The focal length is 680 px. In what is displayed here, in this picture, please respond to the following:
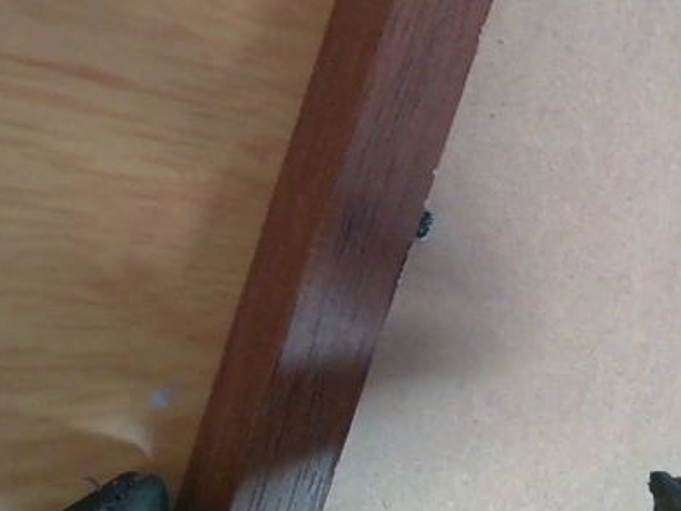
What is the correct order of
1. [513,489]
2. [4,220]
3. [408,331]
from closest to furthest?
[4,220]
[408,331]
[513,489]

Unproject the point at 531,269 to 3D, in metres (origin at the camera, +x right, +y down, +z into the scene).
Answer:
(0.036, 0.003, 0.126)

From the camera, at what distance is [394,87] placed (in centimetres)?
9.1

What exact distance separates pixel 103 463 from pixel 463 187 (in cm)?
6.9

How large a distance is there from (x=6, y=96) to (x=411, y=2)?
50mm

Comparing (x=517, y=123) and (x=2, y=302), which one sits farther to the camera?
(x=517, y=123)

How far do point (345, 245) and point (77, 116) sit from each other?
1.43 inches

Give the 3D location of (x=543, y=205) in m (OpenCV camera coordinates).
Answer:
(0.038, -0.009, 0.124)

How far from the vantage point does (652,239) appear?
0.472ft

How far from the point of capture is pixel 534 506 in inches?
5.64

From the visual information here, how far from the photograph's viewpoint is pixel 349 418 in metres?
0.099

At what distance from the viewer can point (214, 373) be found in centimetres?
10.0

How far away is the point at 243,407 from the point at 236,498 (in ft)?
0.038

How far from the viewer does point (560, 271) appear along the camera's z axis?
13.1 centimetres

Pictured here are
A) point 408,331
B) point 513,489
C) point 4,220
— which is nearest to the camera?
point 4,220

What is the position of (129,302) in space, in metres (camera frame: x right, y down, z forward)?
(-0.028, 0.006, 0.092)

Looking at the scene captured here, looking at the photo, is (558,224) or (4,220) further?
(558,224)

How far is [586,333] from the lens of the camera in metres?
0.139

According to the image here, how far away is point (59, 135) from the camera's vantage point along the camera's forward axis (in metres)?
0.083

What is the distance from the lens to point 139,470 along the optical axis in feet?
0.320

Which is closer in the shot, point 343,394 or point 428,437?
point 343,394

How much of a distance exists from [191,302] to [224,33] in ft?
0.118
